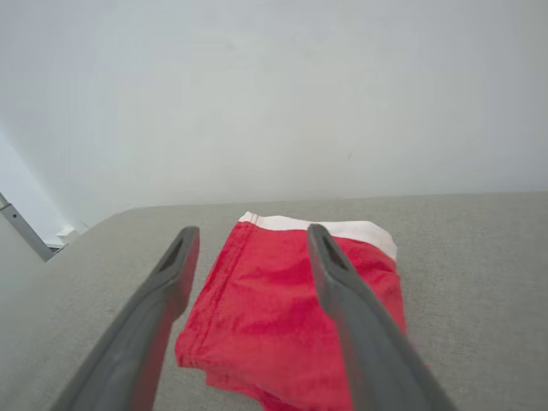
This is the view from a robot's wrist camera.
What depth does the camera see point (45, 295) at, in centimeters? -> Looks like 43.4 cm.
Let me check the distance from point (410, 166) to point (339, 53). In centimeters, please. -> Looks like 23.8 cm.
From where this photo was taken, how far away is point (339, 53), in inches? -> I'd estimate 18.9 in.
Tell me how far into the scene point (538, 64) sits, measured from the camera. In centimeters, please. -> Roughly 40.3 cm from the viewpoint.
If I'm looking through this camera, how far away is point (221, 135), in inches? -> Point (221, 135) sits about 24.8 in away.
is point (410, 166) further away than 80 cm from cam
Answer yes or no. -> No.
